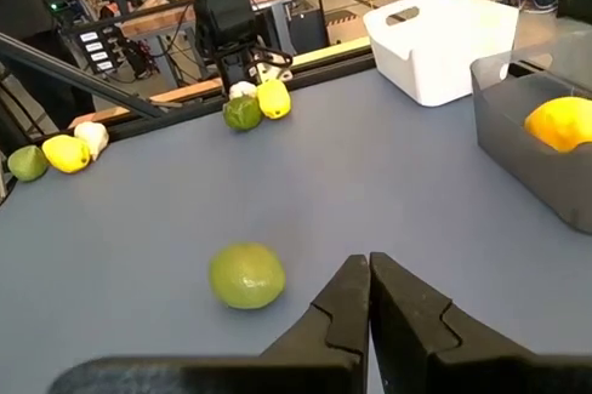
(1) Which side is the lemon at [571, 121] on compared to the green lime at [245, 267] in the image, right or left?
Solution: right
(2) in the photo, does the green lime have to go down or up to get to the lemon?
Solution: up
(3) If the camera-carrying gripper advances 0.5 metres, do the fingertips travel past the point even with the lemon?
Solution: yes
